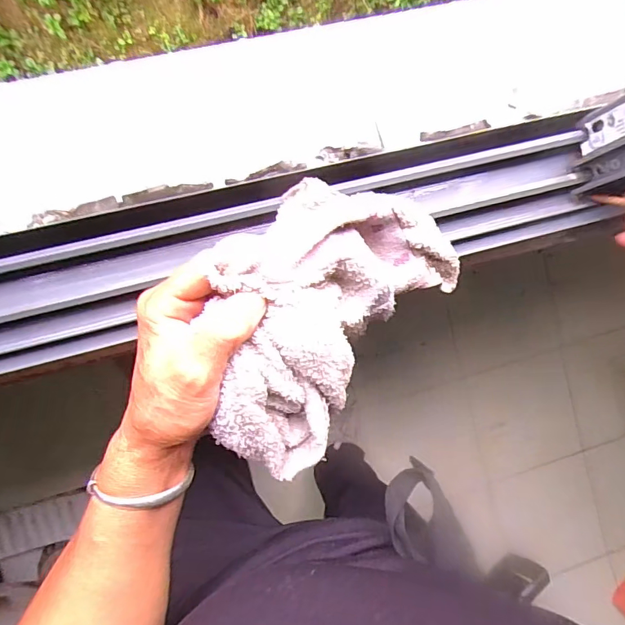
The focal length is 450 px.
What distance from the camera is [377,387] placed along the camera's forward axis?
1195mm

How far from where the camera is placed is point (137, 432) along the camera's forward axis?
245mm

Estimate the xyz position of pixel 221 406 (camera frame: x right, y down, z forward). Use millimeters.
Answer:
(-50, 51, 244)

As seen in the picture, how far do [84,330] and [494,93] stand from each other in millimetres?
571

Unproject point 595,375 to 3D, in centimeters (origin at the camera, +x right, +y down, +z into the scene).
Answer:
(80.7, 17.9, 127.9)

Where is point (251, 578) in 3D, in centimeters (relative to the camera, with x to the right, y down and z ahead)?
(-3.0, 13.1, 22.1)

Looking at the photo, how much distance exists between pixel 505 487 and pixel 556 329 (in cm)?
45.8

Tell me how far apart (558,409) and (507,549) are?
0.410 meters

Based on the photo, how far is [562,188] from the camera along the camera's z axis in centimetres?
36.1

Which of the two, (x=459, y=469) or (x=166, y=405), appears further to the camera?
(x=459, y=469)

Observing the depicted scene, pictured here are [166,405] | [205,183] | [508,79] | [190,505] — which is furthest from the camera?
[190,505]

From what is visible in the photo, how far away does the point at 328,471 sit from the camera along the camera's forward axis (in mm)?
999

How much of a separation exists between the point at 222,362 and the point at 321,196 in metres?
0.130

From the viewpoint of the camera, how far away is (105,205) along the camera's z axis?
12.07 inches

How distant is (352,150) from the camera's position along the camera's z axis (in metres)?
0.327

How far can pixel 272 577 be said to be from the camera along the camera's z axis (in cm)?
21.4

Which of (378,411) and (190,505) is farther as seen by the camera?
(378,411)

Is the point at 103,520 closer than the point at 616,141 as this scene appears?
Yes

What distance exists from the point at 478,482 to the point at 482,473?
1.03 inches

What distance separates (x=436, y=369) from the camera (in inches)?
48.53

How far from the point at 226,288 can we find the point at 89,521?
16.0 cm

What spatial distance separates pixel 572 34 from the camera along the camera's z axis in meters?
0.364

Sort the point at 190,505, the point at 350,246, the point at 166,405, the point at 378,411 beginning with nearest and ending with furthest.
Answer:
the point at 166,405 < the point at 350,246 < the point at 190,505 < the point at 378,411
